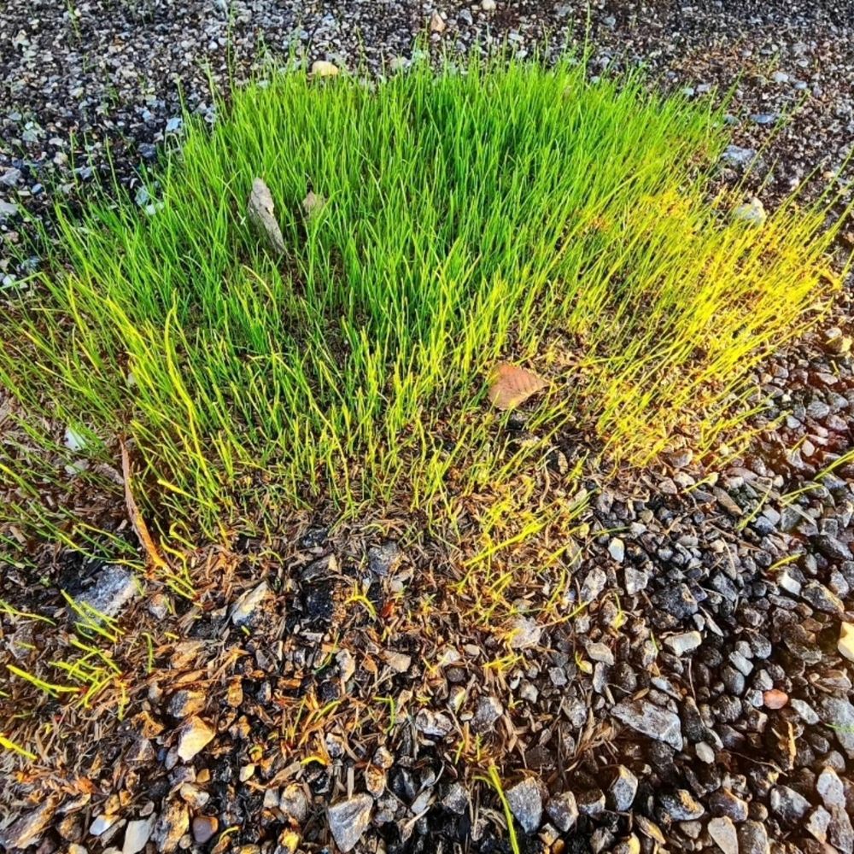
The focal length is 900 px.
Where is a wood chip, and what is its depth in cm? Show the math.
Location: (265, 216)
Endpoints: (254, 180), (277, 254)
Size in pixels = √((277 − 254)² + (254 − 180)²) = 77 px
Actual size ≈ 5.5 cm
Depth = focal length × actual size ÷ size in pixels = 900 × 5.5 ÷ 77 = 64.3 cm
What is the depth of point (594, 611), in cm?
53.5
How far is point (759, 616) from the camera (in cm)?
53.6
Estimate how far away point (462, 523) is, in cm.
55.2
